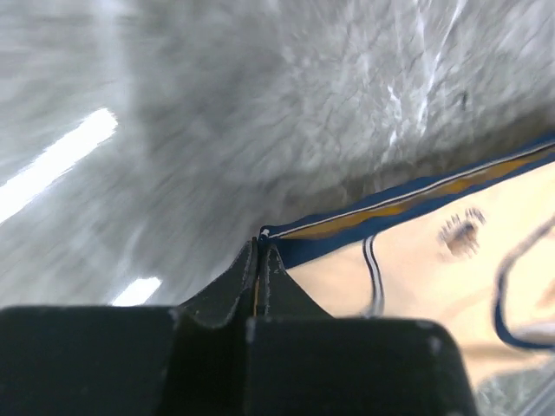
the tan underwear @ x=434, y=251 or pixel x=336, y=38 nearer to camera
pixel x=336, y=38
How long would a straight line from the tan underwear @ x=434, y=251 to pixel x=438, y=272 be (centimetres)? Just the number.
1.9
For this image, determine the depth of pixel x=375, y=199. Give it in centimetres. Just the number.
19.2
Depth estimate for pixel x=545, y=104, please. Give it in centimetres. Just the number.
22.2
